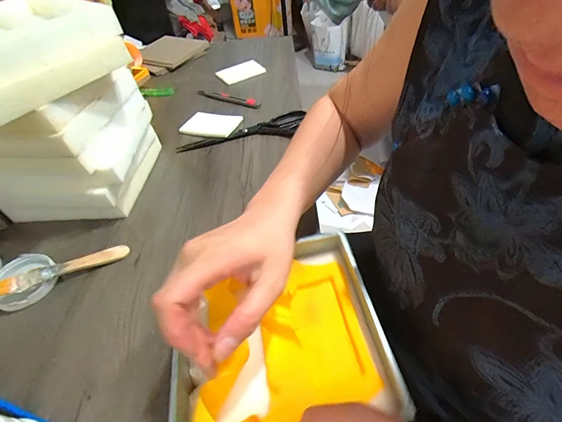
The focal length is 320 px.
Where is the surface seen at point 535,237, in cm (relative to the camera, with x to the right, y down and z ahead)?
(13.5, 1.4, 16.0)

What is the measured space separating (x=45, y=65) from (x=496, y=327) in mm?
472

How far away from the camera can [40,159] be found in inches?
15.83

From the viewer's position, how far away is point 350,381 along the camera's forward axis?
0.271 metres

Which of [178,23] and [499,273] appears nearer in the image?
[499,273]

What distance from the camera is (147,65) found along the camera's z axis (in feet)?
2.645

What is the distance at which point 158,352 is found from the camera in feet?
1.118

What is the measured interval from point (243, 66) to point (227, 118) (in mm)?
234

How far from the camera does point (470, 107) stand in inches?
7.68

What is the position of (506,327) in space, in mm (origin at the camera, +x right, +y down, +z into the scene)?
(139, 72, 186)

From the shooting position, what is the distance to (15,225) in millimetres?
487

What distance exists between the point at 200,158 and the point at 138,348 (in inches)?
12.57

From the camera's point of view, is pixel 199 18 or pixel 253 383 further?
pixel 199 18

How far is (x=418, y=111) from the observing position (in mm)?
237

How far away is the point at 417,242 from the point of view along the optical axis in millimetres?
246

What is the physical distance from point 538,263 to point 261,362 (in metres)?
0.231

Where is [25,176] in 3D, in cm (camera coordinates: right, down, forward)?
(-32.5, -4.3, 42.9)

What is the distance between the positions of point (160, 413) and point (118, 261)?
0.671 feet

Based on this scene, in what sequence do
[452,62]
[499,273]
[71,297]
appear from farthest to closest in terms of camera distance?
[71,297], [452,62], [499,273]

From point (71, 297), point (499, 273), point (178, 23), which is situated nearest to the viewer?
point (499, 273)

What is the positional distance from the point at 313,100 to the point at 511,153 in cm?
255.2

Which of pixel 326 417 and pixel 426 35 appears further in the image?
pixel 426 35

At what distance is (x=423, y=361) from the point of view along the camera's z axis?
0.842 feet
